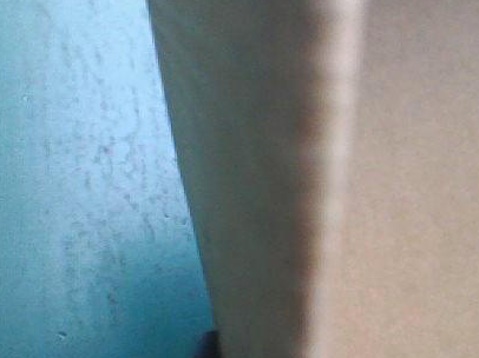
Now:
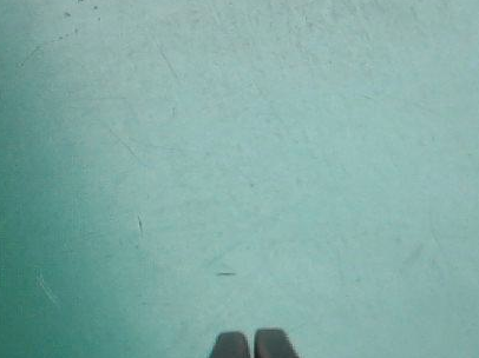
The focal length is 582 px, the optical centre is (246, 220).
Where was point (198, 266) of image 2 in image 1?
out of view
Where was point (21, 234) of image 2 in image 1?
out of view
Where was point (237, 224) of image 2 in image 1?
out of view
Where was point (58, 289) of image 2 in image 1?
out of view
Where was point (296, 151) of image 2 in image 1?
out of view
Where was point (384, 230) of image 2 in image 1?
out of view
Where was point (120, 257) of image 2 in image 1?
out of view
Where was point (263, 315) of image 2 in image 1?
out of view
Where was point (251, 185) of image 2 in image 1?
out of view
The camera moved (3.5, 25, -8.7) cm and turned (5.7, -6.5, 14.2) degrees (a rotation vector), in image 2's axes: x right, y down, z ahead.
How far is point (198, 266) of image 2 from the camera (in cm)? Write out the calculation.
In image 1: out of view, so can't triangulate
Estimated depth ≈ 30.0 cm
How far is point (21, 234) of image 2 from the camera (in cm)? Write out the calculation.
In image 1: out of view, so can't triangulate
Estimated depth ≈ 29.9 cm
